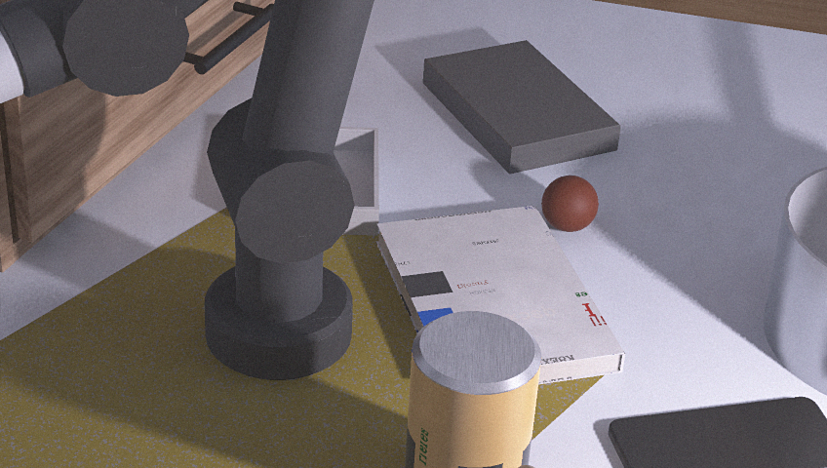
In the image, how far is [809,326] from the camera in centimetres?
104.2

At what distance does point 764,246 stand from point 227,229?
0.404 m

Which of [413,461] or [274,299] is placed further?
[274,299]

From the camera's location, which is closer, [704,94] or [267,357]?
[267,357]

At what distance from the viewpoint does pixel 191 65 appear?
4.163 feet

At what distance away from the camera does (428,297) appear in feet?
3.585

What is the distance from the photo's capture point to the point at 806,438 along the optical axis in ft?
3.299

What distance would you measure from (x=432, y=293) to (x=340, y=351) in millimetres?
85

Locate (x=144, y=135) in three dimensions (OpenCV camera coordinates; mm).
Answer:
(-209, -77, 1230)

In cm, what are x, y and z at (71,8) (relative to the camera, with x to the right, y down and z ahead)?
(-20.1, -13.3, 93.0)

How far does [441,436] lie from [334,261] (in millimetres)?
280

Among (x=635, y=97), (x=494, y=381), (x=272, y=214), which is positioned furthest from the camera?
(x=635, y=97)

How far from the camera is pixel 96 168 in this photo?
117.7 centimetres

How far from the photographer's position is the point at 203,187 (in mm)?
1225

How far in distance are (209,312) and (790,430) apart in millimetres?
384

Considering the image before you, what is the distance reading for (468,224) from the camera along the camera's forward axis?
1170mm

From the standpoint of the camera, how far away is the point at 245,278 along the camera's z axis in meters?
1.022
